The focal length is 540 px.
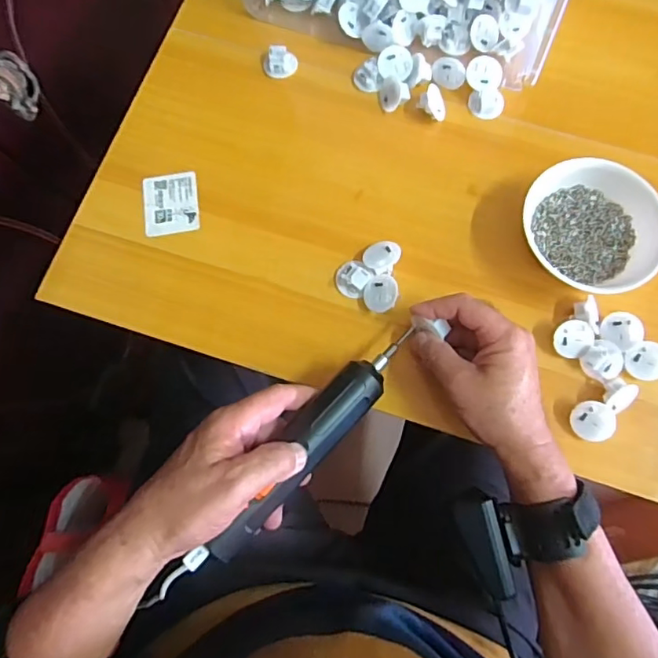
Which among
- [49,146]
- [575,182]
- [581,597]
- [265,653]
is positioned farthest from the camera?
[49,146]

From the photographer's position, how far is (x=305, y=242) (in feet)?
1.63

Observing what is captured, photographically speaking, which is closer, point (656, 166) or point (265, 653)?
point (265, 653)

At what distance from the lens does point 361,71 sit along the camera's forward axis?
1.637ft

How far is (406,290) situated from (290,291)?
104 mm

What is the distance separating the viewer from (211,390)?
57.2 cm

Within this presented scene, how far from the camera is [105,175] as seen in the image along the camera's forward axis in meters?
0.51

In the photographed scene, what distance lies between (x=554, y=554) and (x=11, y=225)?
0.57 m

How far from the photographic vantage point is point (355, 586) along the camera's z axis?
510mm

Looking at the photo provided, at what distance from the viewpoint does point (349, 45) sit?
514mm

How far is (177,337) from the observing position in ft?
1.56

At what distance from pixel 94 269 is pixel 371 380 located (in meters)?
0.26

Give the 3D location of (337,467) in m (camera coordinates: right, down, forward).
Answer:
(0.016, 0.224, 0.918)

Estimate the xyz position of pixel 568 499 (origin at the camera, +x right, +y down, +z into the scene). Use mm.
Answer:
(163, 115, 365)

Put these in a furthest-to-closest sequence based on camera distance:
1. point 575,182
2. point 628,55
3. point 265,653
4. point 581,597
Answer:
point 628,55 > point 575,182 > point 265,653 > point 581,597

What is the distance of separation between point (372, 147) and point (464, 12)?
15.8 centimetres

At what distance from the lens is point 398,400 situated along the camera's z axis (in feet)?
1.50

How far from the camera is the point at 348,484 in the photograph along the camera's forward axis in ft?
3.00

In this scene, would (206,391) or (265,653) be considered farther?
(206,391)

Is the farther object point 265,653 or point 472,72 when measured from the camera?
point 472,72

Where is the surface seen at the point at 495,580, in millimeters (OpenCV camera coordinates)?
(116, 173, 385)

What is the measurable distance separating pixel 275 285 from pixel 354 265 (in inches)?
2.98

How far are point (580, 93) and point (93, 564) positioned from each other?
570 mm
